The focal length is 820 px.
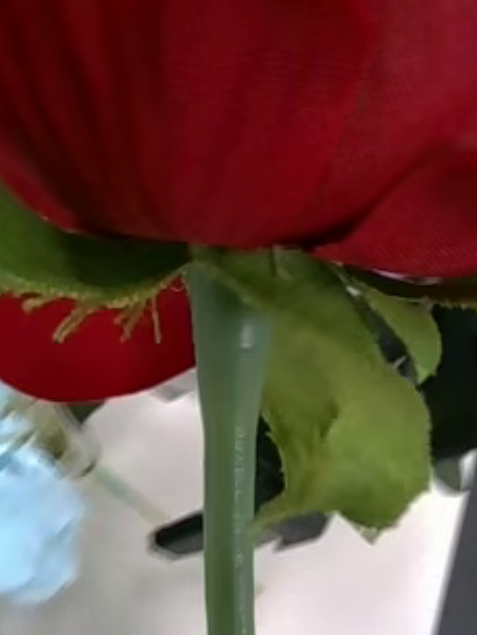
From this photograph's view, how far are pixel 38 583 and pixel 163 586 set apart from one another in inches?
5.93

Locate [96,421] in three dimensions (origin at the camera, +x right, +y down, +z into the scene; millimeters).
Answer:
(-85, 63, 493)

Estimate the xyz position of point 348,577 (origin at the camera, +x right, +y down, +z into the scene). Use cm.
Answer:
(8.1, 19.1, 59.7)

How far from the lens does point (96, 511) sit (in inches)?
18.27

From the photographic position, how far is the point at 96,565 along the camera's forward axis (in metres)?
0.448

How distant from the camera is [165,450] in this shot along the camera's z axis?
52.3cm

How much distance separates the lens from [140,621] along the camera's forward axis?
1.484 feet

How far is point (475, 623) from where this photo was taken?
81.23 inches

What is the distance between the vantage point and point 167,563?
48.3 centimetres

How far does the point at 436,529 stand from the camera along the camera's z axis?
0.710 meters

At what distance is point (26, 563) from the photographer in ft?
1.091

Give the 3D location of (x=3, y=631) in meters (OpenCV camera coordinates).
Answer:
(-0.113, 0.152, 0.394)

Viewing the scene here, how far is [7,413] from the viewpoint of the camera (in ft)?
1.172
